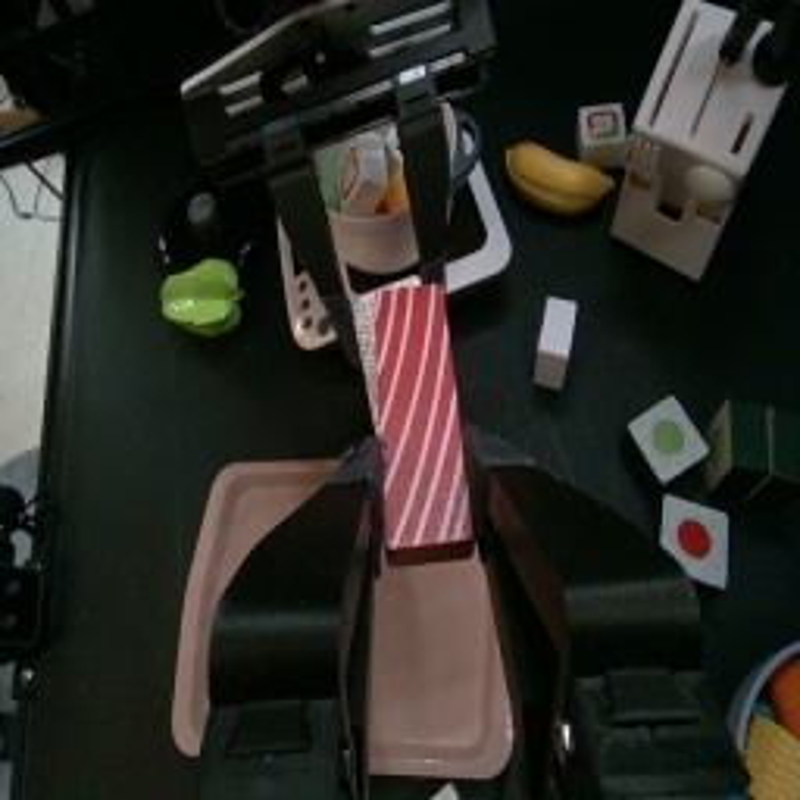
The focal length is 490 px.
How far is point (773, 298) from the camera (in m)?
0.38
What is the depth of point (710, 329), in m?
0.38
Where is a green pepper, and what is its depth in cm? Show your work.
Position in the image: (204, 298)
Endpoints: (162, 313), (240, 288)
Size in pixels = sqrt((240 - 162)^2 + (313 - 288)^2) = 82 px
Physical size: about 7.1 cm
Depth = focal length * physical size / size in pixels = 490 * 7.1 / 82 = 42.4 cm
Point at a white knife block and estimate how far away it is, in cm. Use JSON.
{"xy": [704, 126], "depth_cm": 33.0}
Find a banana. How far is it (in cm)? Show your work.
Position in the image: (564, 173)
Endpoints: (508, 164), (598, 200)
Size in pixels = sqrt((598 - 508)^2 + (200 - 164)^2) = 97 px
Physical size: about 8.5 cm
Depth = focal length * physical size / size in pixels = 490 * 8.5 / 97 = 42.9 cm
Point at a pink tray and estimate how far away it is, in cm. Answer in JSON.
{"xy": [429, 664], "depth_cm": 30.7}
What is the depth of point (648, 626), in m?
0.07
